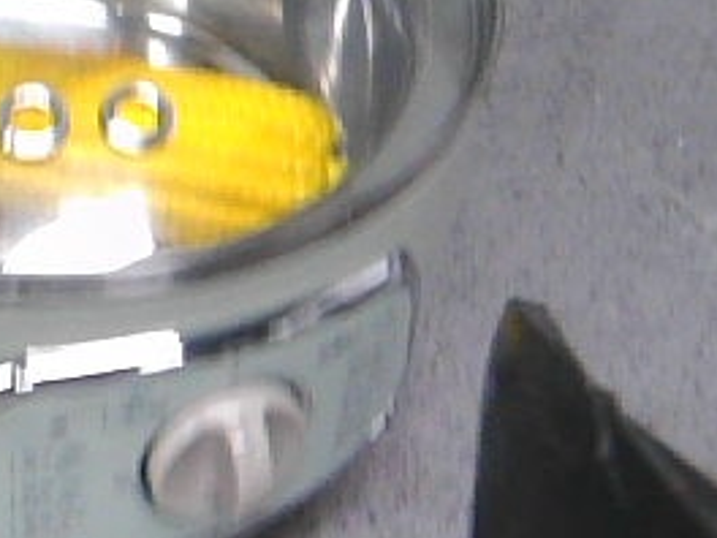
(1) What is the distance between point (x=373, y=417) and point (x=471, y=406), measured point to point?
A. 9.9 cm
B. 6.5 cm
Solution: A
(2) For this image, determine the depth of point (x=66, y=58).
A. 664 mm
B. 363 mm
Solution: B
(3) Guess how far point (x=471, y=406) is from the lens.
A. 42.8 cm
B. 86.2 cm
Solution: A
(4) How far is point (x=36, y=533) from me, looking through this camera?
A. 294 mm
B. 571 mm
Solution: A
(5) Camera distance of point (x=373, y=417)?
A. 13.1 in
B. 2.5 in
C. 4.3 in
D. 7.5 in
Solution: A
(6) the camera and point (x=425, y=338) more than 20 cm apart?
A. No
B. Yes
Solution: B
